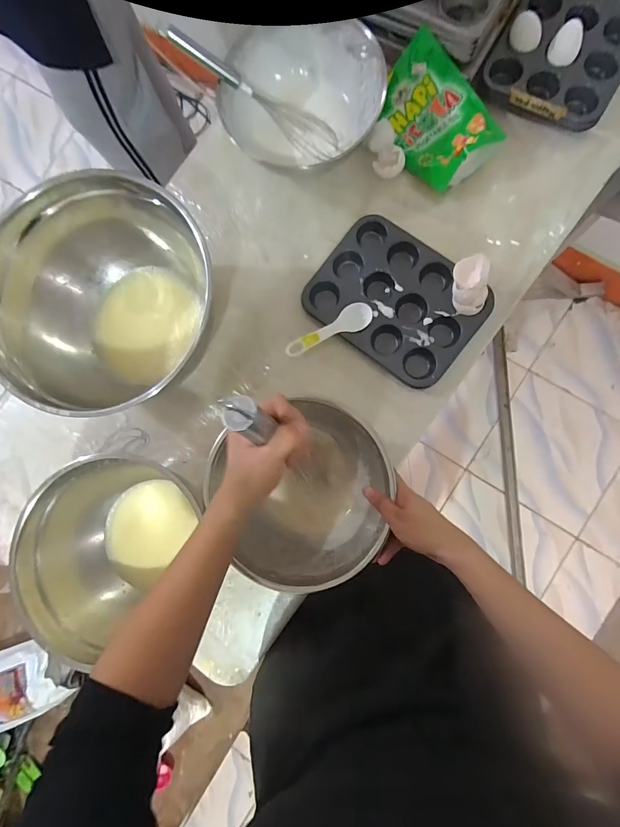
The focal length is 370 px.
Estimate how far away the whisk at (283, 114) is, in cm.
56.4
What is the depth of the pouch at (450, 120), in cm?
56.7
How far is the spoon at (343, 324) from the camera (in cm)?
56.9
